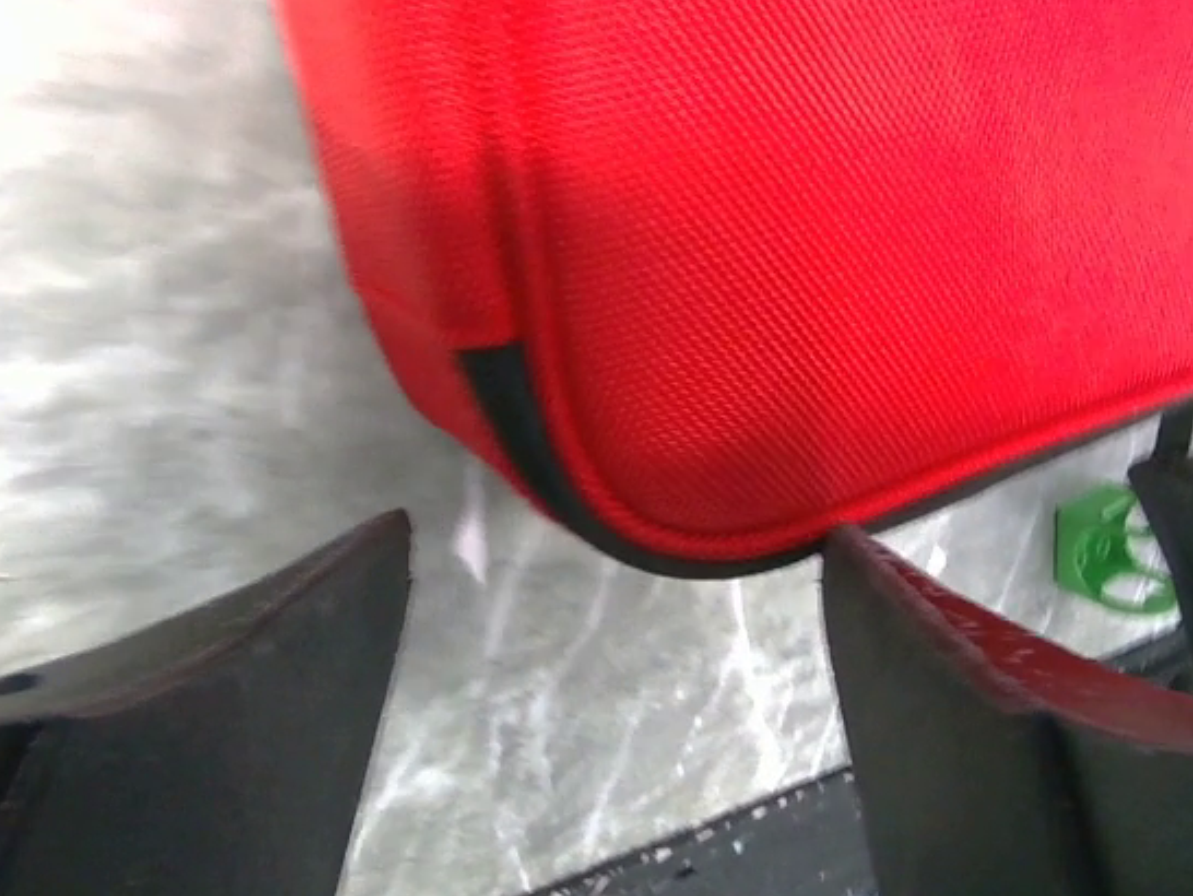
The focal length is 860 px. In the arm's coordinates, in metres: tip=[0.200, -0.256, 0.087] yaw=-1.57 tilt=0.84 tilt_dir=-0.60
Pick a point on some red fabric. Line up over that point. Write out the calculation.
Red fabric: pixel (848, 204)
Where the gripper would land: (614, 535)
Error right in the image ≈ 0.029 m
Error up in the image ≈ 0.056 m
Image right, in the arm's axes = (cos(yaw), sin(yaw)) = (cos(-1.57), sin(-1.57)) = (0.001, -1.000)
Image up, in the arm's axes = (-sin(yaw), cos(yaw)) = (1.000, 0.001)
Move = error right × image right + error up × image up = 0.029 × (0.001, -1.000) + 0.056 × (1.000, 0.001) = (0.056, -0.029) m
Goal = tip + move = (0.200, -0.256) + (0.056, -0.029) = (0.256, -0.285) m
Distance to move = √(0.056² + (-0.029)²) = 0.063 m
Lined up to begin with (within 0.02 m)? 0.063 ≥ 0.02, so no
